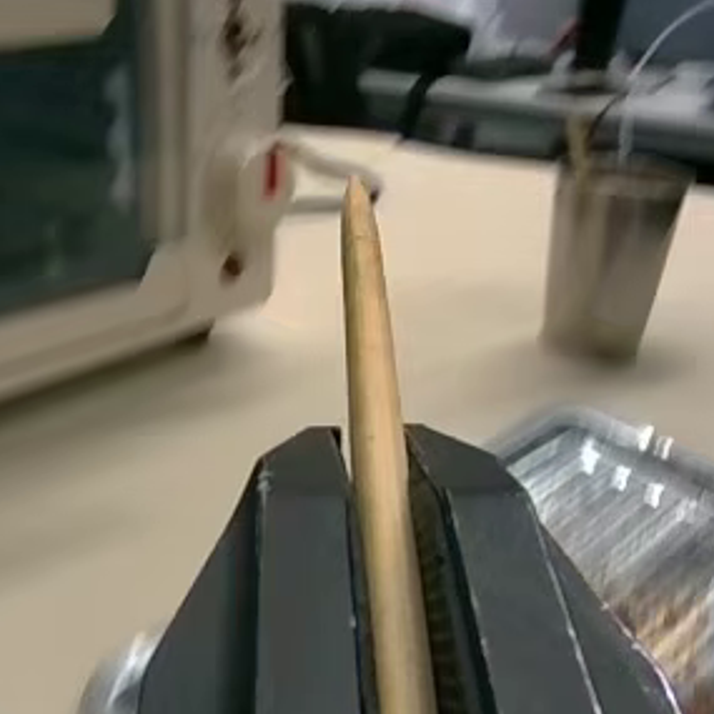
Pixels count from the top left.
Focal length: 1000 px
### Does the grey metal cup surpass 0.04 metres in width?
Yep

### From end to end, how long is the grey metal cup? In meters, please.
0.091 metres

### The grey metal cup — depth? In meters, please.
0.444 metres

